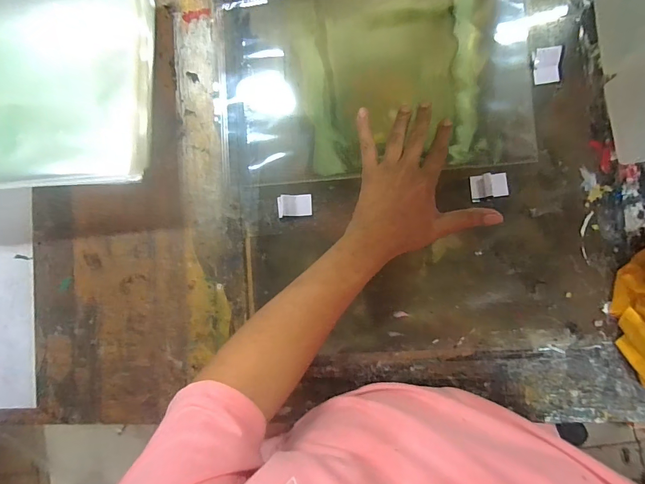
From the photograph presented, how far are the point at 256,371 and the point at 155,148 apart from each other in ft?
1.06

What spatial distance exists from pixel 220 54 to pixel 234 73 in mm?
33

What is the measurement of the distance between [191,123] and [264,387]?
13.54 inches

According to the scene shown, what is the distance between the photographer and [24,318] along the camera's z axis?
0.49 metres

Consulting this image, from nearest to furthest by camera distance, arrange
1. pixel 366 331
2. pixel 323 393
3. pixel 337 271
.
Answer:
pixel 337 271
pixel 323 393
pixel 366 331

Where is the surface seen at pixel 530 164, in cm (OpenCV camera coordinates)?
(23.8, -8.8, 40.7)

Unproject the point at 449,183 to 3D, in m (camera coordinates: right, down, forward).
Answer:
(0.160, -0.074, 0.448)

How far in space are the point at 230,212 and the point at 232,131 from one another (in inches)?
4.19

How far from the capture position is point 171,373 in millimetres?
455

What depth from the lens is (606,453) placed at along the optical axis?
3.725ft

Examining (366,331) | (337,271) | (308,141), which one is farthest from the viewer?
(366,331)

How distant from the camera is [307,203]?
0.44 m

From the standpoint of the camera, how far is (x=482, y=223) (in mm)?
381

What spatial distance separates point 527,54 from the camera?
417mm

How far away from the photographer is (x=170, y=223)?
469 millimetres

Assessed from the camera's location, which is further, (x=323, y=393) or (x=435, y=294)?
(x=435, y=294)

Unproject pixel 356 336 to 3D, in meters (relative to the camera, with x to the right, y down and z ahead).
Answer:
(0.053, 0.144, 0.544)

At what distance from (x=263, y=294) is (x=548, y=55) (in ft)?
1.43

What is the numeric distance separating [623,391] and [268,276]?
1.360 ft

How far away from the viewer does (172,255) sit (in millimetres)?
467

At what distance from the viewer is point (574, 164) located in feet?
1.32

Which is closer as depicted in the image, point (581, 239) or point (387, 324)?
point (581, 239)
